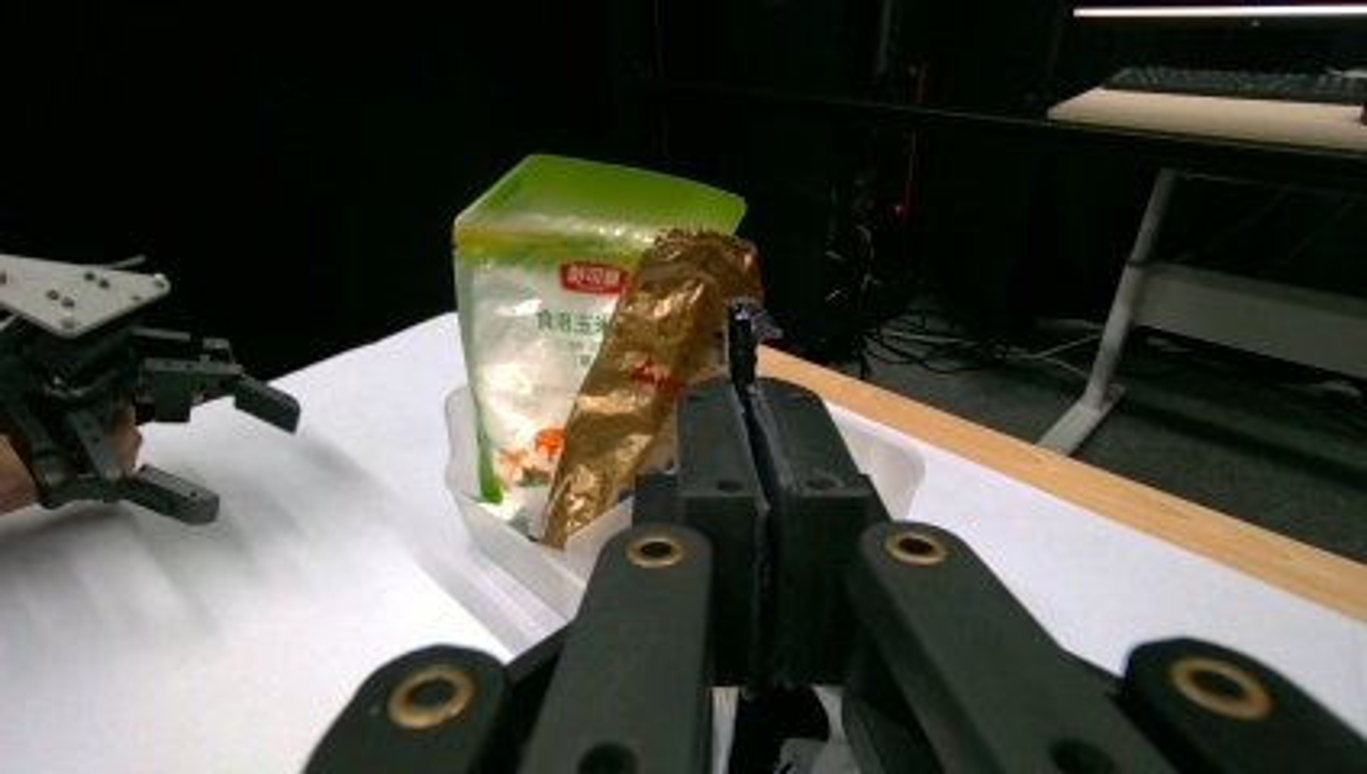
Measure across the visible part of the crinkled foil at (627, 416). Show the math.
True span ~ 17.0 cm
Opposite edges: (560, 546), (721, 238)
Span in pixels = sqrt((721 - 560)**2 + (546 - 238)**2) = 348 px
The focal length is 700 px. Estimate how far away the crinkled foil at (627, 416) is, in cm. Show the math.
Depth = focal length * true span / span in pixels = 700 * 17.0 / 348 = 34.2 cm
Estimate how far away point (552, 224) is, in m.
0.374
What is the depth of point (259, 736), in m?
0.313
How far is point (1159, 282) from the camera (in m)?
1.489
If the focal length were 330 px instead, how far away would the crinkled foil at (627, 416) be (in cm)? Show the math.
Depth = focal length * true span / span in pixels = 330 * 17.0 / 348 = 16.1 cm
